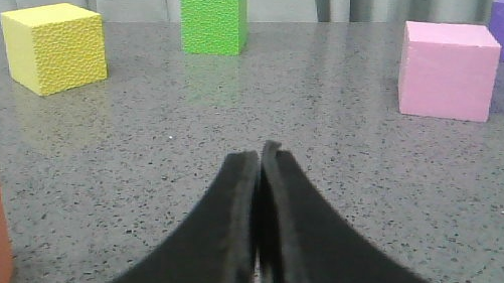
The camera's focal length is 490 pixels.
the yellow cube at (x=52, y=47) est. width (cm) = 8
